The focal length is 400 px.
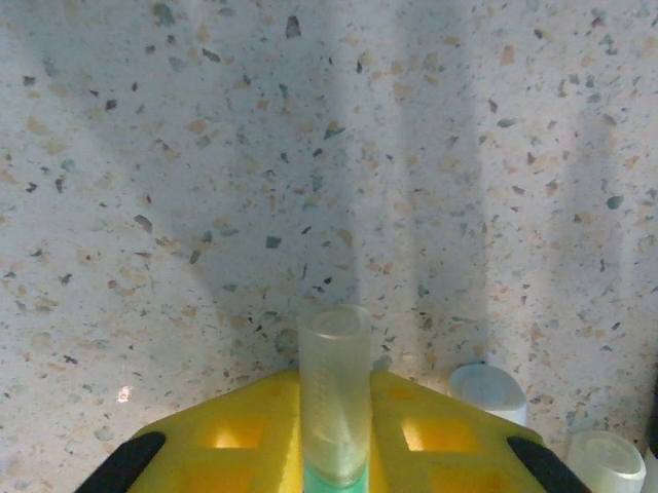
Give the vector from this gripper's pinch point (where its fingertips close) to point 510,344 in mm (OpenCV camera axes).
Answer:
(42, -11, 2)

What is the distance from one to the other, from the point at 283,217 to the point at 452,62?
0.044 metres

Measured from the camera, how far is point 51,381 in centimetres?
8.8

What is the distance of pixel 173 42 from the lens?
69 millimetres

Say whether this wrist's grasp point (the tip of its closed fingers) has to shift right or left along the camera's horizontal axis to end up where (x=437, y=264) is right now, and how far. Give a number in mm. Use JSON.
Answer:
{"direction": "right", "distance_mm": 22}

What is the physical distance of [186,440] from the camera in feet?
0.202

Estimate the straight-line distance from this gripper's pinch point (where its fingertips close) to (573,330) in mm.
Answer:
59

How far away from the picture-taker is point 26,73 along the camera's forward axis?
69 millimetres

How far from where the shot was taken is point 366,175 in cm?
8.0

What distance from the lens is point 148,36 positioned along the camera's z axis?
6.9 centimetres

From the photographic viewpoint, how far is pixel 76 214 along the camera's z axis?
0.253 ft

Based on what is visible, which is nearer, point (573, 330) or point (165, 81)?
point (165, 81)

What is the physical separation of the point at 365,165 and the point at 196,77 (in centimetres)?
3.5

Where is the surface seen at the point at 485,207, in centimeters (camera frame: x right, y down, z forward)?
(3.3, -0.8, 8.4)

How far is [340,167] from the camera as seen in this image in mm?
79

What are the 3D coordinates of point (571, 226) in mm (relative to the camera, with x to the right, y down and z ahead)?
(53, -4, 87)

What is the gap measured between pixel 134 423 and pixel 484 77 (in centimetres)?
10.7

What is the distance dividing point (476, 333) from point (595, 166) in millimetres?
44

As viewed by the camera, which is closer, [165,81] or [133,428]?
[165,81]

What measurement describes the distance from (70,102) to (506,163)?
8.4 cm

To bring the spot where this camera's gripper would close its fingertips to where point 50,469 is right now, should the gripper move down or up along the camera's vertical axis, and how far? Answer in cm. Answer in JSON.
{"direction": "down", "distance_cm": 1.9}

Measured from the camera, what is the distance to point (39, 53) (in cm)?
6.8

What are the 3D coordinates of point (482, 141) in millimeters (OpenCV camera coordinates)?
(31, -21, 80)
